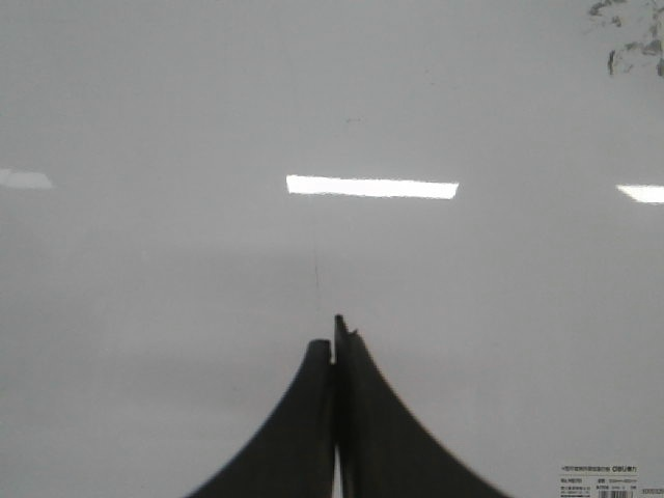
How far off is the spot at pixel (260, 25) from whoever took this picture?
~30.9 cm.

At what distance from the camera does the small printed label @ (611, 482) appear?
~32.5 cm.

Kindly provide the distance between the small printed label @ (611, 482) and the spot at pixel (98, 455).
~32.0 cm.

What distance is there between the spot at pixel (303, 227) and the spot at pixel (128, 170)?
~11.1 cm.

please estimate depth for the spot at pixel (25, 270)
~31.0 cm.

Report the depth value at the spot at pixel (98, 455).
~31.4 cm.

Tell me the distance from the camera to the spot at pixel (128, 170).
~30.9 cm.

